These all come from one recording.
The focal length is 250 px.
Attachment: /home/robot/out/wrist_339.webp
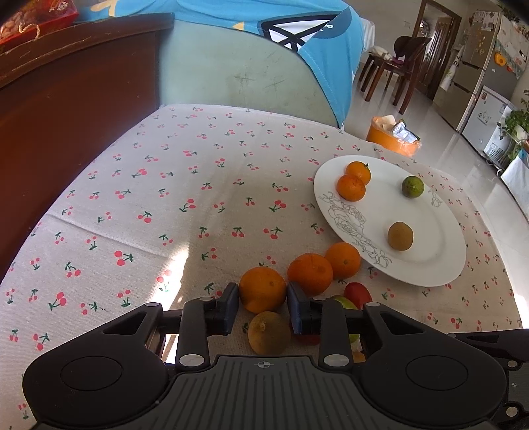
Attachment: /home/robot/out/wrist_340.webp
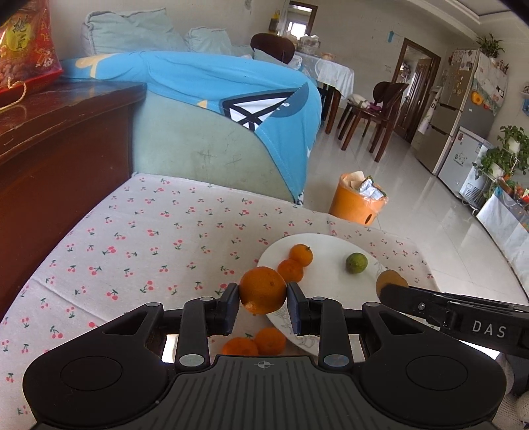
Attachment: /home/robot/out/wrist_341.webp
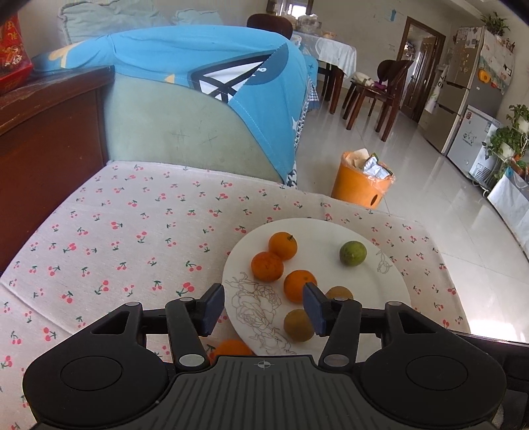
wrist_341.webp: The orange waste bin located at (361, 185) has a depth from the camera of 72.5 centimetres.
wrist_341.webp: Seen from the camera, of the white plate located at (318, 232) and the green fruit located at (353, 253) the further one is the white plate.
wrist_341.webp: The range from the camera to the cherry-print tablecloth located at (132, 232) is 26.3 centimetres.
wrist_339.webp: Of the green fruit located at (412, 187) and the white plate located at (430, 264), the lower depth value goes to the white plate.
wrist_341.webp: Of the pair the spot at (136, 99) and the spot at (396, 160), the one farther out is the spot at (396, 160).
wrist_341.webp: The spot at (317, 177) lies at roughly 113.9 centimetres from the camera.
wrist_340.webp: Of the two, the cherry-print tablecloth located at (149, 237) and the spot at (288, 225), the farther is the spot at (288, 225).
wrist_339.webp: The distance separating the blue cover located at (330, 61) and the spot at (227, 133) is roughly 18.7 centimetres.
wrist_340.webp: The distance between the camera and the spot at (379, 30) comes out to 304.2 centimetres.
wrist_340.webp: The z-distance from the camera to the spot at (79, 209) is 28.7 centimetres.
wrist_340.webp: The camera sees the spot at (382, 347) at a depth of 6.2 centimetres.
